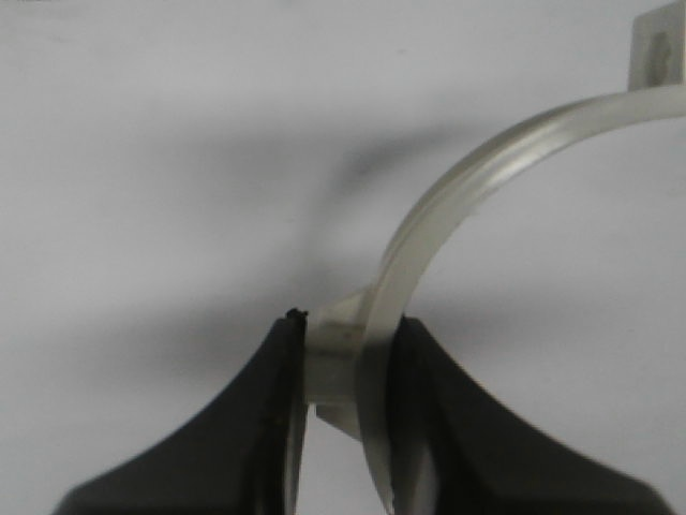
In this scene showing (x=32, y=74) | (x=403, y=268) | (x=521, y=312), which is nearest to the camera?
(x=403, y=268)

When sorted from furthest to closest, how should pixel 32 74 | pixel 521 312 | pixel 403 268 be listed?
pixel 521 312
pixel 32 74
pixel 403 268

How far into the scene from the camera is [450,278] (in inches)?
8.46

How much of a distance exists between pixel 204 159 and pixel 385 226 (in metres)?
0.074

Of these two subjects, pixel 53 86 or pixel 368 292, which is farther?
pixel 53 86

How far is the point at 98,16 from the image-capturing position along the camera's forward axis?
184 millimetres

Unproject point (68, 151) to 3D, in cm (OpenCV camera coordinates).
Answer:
(-9.6, -2.9, 18.5)

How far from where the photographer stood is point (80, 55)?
0.184 meters

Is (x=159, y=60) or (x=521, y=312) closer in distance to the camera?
(x=159, y=60)

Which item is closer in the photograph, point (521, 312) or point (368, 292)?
point (368, 292)

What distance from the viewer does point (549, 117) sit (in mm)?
105

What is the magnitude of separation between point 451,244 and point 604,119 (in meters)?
0.114

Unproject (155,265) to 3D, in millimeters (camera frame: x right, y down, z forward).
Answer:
(-69, 12, 194)

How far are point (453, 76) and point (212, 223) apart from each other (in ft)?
0.367

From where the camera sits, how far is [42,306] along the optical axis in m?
0.187

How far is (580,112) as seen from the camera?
0.340 ft

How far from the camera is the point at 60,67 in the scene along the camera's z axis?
18.3 centimetres

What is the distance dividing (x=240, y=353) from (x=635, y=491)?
159 millimetres

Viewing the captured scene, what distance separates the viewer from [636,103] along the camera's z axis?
0.104 m

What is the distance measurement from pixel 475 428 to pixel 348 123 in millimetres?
148

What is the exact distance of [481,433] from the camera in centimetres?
7.4

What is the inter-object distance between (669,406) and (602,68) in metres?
0.157

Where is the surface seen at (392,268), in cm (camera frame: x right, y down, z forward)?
(1.0, 0.7, 10.9)
